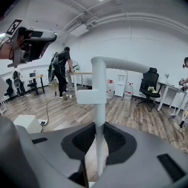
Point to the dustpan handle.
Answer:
(100,109)

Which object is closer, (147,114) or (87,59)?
(147,114)

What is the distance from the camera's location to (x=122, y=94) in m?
1.685

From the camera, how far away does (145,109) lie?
0.993m

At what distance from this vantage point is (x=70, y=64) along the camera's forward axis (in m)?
1.342

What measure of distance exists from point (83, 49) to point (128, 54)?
7.041 feet

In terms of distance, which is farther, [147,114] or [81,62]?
[81,62]

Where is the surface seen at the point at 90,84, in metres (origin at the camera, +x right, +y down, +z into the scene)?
(-0.159, -0.464, 2.746)

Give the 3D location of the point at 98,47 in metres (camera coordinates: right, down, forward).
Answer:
(0.151, -1.922, 1.911)

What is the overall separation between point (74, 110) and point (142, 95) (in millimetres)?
2120

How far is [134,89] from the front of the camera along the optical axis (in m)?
1.608

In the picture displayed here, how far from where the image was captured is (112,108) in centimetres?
117.5

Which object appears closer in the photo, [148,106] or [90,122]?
[90,122]

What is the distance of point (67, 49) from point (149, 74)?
8.204 ft

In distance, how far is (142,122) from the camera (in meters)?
0.689

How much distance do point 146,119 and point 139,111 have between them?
0.260m

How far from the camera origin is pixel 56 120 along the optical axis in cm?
83.8

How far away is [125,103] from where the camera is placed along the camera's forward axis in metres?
1.370
